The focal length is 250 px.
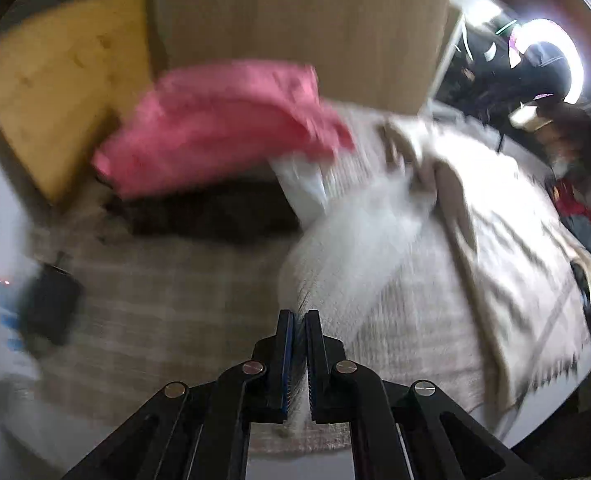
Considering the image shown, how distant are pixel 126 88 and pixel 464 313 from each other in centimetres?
65.4

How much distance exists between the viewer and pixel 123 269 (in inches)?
8.35

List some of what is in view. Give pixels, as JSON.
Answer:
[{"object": "sweater", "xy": [356, 252]}, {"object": "ring light", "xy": [570, 56]}]

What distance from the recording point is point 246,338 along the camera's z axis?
7.68 inches

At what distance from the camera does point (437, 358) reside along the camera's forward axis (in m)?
0.199

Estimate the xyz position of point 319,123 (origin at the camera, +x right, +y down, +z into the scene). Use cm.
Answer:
(2.3, -11.3, 22.7)

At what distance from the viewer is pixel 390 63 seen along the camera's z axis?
42.3 centimetres

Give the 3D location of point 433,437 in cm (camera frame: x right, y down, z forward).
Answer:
(3.4, 4.9, 4.1)

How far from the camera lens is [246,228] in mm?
254

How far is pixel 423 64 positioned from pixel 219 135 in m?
0.496

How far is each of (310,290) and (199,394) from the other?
10.6cm

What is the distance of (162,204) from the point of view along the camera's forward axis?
0.250 meters

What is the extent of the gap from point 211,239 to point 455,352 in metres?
0.276

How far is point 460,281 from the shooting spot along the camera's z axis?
25.5cm

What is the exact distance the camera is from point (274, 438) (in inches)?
5.87

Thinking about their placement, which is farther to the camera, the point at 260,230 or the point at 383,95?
the point at 383,95

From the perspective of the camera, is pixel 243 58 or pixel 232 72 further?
pixel 243 58

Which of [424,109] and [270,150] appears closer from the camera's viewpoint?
[270,150]
